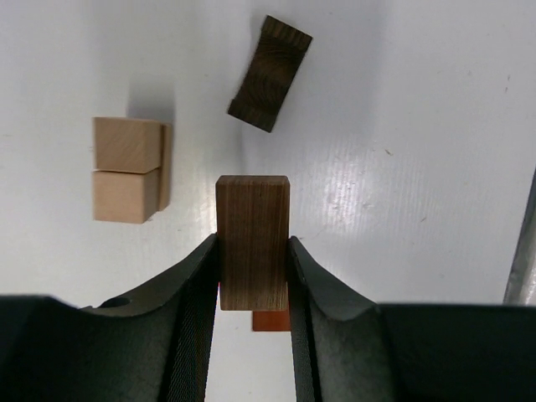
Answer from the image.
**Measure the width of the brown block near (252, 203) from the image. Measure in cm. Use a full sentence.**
A gripper closing on the brown block near (252, 203) needs an opening of about 2.7 centimetres.

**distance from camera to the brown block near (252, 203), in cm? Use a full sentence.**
The depth of the brown block near (252, 203) is 13.2 centimetres.

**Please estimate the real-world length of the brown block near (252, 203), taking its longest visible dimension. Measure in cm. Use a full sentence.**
From one end to the other, the brown block near (252, 203) is roughly 5.8 centimetres.

